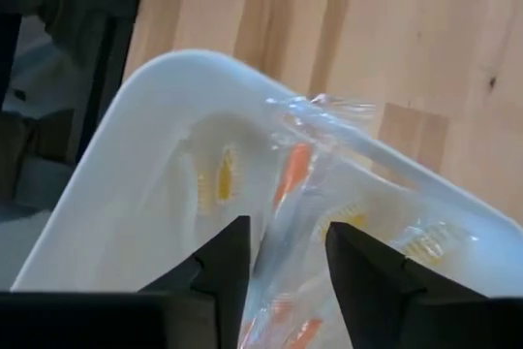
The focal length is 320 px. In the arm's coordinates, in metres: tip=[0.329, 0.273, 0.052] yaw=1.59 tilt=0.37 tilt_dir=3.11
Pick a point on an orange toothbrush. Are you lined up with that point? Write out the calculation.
Orange toothbrush: at (291, 174)
Spot straight below the gripper: (277, 212)
Error right in the image ≈ 0.007 m
Error up in the image ≈ 0.020 m
Image right, in the arm's axes = (cos(yaw), sin(yaw)) = (cos(1.59), sin(1.59)) = (-0.019, 1.000)
Image up, in the arm's axes = (-sin(yaw), cos(yaw)) = (-1.000, -0.019)
Move = error right · image right + error up · image up = 0.007 · (-0.019, 1.000) + 0.020 · (-1.000, -0.019) = (-0.020, 0.007) m
Goal = tip + move = (0.329, 0.273) + (-0.020, 0.007) = (0.309, 0.280) m
Distance to move = √((-0.020)² + 0.007²) = 0.021 m
Lined up (within 0.02 m)? 0.021 ≥ 0.02, so no
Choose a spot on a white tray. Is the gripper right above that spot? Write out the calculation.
White tray: at (134, 194)
Spot straight below the gripper: (277, 212)
Error right in the image ≈ -0.075 m
Error up in the image ≈ 0.009 m
Image right, in the arm's axes = (cos(yaw), sin(yaw)) = (cos(1.59), sin(1.59)) = (-0.019, 1.000)
Image up, in the arm's axes = (-sin(yaw), cos(yaw)) = (-1.000, -0.019)
Move = error right · image right + error up · image up = -0.075 · (-0.019, 1.000) + 0.009 · (-1.000, -0.019) = (-0.008, -0.075) m
Goal = tip + move = (0.329, 0.273) + (-0.008, -0.075) = (0.321, 0.198) m
Distance to move = √((-0.008)² + (-0.075)²) = 0.075 m
Lined up (within 0.02 m)? 0.075 ≥ 0.02, so no
